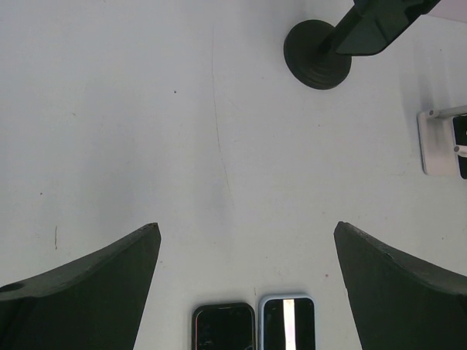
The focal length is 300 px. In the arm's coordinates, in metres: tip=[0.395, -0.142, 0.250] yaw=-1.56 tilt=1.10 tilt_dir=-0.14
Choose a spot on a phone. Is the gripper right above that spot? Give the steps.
Phone: pixel (224, 335)
Spot straight below the gripper: (195, 238)
Gap right in the image ≈ 0.037 m
Gap up in the image ≈ -0.113 m
Image right, in the arm's axes = (cos(yaw), sin(yaw)) = (cos(-1.56), sin(-1.56)) = (0.011, -1.000)
Image up, in the arm's axes = (-sin(yaw), cos(yaw)) = (1.000, 0.011)
Move = gap right × image right + gap up × image up = 0.037 × (0.011, -1.000) + (-0.113) × (1.000, 0.011) = (-0.113, -0.038) m
Goal = tip + move = (0.395, -0.142) + (-0.113, -0.038) = (0.282, -0.180) m
Length of the move = √((-0.113)² + (-0.038)²) = 0.119 m
Lined up (within 0.02 m)? 0.119 ≥ 0.02, so no
